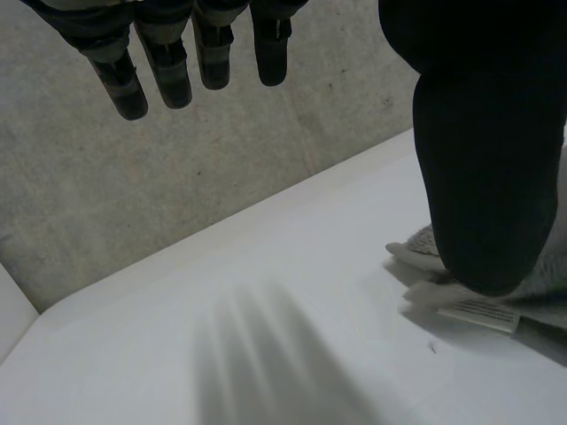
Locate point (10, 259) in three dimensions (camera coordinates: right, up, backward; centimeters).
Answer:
(-46.3, -7.5, -58.2)

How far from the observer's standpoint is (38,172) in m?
0.571

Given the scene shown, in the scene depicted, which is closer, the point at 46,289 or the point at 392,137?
the point at 46,289

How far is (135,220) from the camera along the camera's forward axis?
63.2 cm

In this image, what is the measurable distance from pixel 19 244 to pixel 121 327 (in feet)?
1.003

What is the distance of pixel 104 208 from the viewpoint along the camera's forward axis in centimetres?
61.2

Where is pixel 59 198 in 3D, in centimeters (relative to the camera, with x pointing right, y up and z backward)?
(-38.3, 2.8, -58.8)

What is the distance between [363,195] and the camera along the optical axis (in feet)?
1.688

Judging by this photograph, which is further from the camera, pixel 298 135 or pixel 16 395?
pixel 298 135

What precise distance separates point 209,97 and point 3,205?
0.386 m

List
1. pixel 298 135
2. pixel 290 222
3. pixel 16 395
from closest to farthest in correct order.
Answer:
pixel 16 395 < pixel 290 222 < pixel 298 135

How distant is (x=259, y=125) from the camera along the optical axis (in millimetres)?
667

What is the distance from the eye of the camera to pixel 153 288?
19.93 inches

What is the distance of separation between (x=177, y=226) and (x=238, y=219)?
0.389ft

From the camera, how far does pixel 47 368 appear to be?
39.4 centimetres

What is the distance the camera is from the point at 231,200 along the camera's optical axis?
67.8 centimetres

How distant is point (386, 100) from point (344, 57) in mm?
130

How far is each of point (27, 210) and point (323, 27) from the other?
0.625 m

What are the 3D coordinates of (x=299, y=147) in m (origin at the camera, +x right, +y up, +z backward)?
(0.029, 0.137, -0.700)

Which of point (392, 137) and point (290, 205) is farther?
point (392, 137)

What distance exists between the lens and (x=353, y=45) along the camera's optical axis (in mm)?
692

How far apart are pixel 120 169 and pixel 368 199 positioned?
1.399ft

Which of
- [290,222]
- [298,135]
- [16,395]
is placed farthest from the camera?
[298,135]
